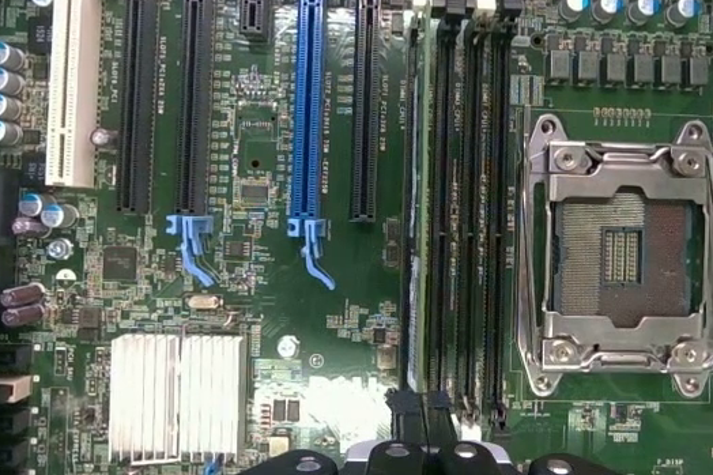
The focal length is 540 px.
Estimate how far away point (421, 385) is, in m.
0.191
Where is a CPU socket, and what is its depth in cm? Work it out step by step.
Pixel: (629, 244)
Edge pixels: (625, 371), (628, 144)
Size in pixels = sqrt((628 - 625)^2 + (371 - 144)^2) = 227 px
True size ≈ 8.4 cm
Distance = focal length * true size / size in pixels = 540 * 8.4 / 227 = 20.0 cm
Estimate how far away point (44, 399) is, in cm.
19.2
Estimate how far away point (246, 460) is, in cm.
19.4
